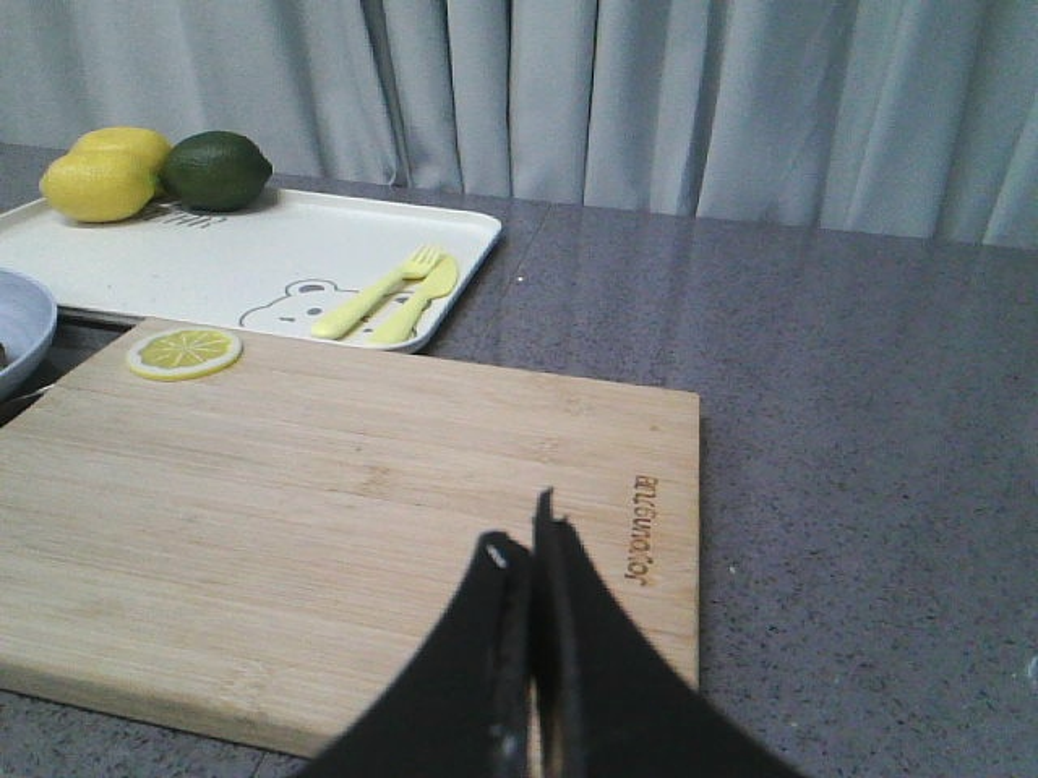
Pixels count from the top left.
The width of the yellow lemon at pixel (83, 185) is 55 millimeters.
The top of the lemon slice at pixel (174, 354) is 20 millimeters above the table.
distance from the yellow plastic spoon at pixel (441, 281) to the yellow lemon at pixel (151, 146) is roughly 300 millimeters
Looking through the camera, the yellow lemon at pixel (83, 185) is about 629 millimeters away.
